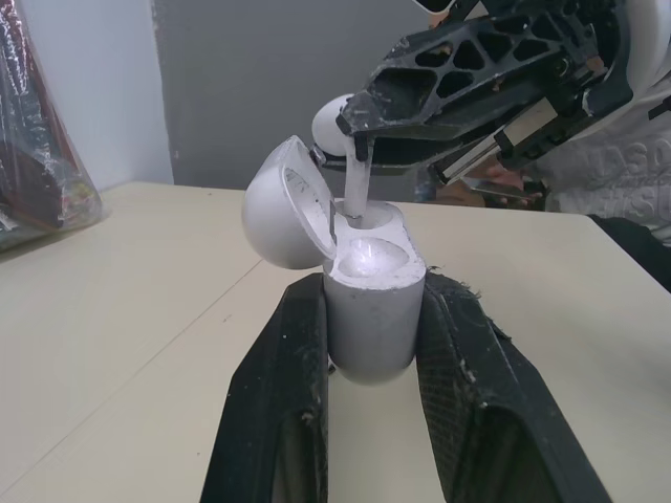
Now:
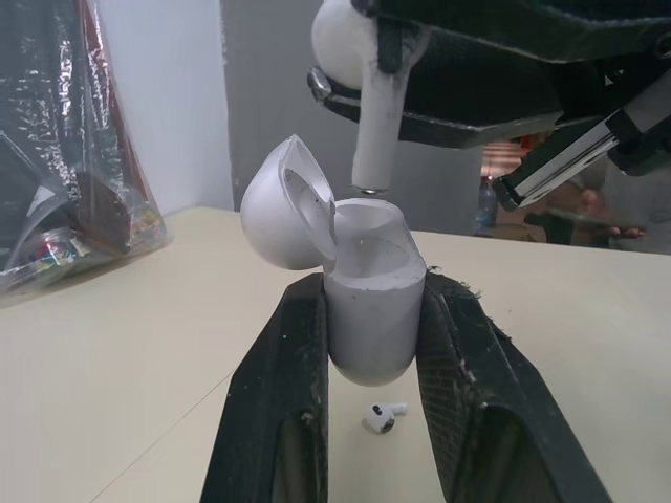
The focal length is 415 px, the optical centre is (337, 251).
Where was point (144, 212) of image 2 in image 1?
[76, 185]
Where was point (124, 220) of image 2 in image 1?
[54, 193]
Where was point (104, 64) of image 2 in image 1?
[17, 22]
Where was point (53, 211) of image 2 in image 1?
out of view
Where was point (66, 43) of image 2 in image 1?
out of view
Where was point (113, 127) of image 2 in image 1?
[34, 92]
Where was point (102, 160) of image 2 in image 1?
[24, 129]
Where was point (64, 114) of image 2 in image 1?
out of view
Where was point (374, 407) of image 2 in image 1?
hidden
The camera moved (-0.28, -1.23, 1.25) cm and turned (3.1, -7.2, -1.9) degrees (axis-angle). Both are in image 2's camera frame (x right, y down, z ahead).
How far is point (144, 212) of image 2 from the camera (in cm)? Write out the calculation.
Same point in image 1: (76, 185)
Lens distortion: small
Corrected for the turn = (76, 185) rotated by (-3.1, 7.2, 1.9) degrees = (147, 204)
Disparity in y = 204 - 212 = -8 px, too small to triangulate
Depth ~ 52.9 cm
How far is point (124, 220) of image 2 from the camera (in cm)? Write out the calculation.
Same point in image 1: (54, 193)
Lens distortion: small
Corrected for the turn = (54, 193) rotated by (-3.1, 7.2, 1.9) degrees = (128, 211)
Disparity in y = 211 - 220 = -9 px, too small to triangulate
Depth ~ 49.6 cm
